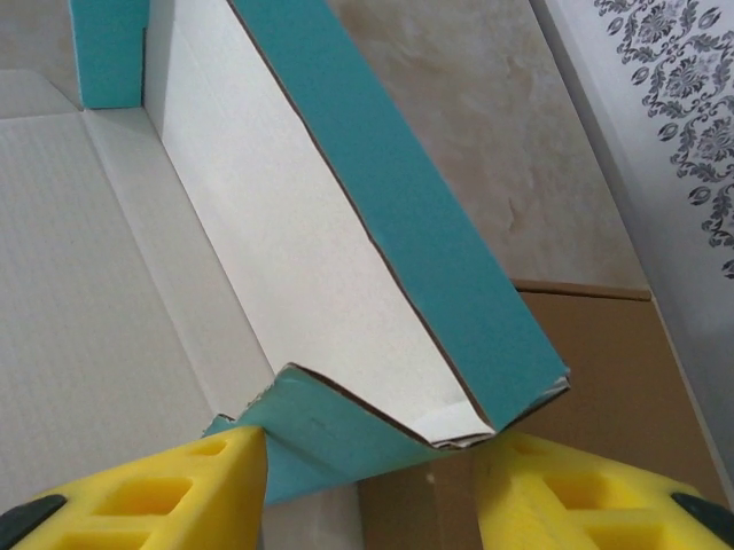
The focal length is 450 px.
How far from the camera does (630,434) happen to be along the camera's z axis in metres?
0.193

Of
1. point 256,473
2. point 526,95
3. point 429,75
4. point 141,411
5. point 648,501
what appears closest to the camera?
point 648,501

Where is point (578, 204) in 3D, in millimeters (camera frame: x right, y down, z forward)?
(159, -57, 338)

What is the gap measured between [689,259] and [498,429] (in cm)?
34.8

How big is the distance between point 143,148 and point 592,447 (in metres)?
0.241

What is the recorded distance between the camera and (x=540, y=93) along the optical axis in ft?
1.252

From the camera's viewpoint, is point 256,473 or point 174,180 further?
point 174,180

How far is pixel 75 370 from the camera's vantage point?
16.7 cm

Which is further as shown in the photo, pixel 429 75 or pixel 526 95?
pixel 526 95

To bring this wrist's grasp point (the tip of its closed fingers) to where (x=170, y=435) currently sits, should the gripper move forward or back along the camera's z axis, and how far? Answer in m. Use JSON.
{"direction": "forward", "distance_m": 0.078}

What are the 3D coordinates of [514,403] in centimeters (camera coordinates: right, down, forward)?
(2.3, 2.0, 7.2)

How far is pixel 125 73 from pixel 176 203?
0.060 meters

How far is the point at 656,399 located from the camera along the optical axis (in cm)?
20.9

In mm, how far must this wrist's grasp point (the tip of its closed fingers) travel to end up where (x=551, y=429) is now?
114

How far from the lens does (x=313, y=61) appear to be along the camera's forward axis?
3.54 inches

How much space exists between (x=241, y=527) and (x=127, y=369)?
0.120m

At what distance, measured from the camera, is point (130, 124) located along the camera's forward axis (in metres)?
0.217

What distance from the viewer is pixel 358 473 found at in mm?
92

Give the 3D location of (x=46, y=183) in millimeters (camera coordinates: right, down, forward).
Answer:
(-137, -41, 190)

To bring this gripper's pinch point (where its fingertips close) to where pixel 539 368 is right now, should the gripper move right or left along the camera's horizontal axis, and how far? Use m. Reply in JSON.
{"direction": "right", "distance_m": 0.028}

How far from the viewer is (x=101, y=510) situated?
62 millimetres

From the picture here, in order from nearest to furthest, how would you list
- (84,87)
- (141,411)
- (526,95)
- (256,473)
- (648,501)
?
1. (648,501)
2. (256,473)
3. (141,411)
4. (84,87)
5. (526,95)

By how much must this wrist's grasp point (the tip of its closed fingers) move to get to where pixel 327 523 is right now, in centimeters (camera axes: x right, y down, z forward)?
(-1.7, 6.3, 8.7)

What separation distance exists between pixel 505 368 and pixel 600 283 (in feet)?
0.901

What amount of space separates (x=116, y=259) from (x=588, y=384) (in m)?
0.210

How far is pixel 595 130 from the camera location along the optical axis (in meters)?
0.404
